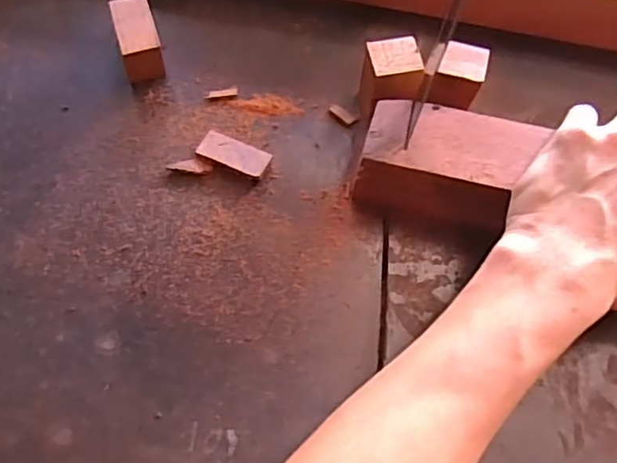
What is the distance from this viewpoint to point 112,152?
402 mm

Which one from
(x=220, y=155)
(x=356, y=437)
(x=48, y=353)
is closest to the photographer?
(x=356, y=437)

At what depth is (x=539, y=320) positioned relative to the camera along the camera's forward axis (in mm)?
302

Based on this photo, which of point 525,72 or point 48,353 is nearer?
point 48,353

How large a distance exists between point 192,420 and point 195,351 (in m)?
0.038

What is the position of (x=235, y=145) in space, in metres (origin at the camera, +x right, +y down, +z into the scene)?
(-0.052, -0.059, 0.405)

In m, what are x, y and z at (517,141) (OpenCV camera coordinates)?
(0.122, -0.055, 0.370)

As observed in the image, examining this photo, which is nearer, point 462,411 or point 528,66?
point 462,411

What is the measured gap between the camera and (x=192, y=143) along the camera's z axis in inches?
16.14

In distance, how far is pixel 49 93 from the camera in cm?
41.3

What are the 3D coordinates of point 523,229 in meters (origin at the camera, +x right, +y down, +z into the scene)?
(0.112, -0.002, 0.336)

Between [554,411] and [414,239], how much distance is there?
0.398 ft

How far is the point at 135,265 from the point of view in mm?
371

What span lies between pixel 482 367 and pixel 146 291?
19.5 centimetres

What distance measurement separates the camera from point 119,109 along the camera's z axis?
16.41 inches

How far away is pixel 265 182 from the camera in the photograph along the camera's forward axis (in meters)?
0.401

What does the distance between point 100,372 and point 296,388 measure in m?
0.112

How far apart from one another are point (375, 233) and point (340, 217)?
0.97 inches

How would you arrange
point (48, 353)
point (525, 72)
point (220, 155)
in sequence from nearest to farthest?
point (48, 353) < point (220, 155) < point (525, 72)

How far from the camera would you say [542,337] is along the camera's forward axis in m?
0.300

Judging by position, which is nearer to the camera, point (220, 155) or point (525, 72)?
point (220, 155)

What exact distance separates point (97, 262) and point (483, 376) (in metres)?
0.232

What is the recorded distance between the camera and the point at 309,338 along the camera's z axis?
1.185 feet
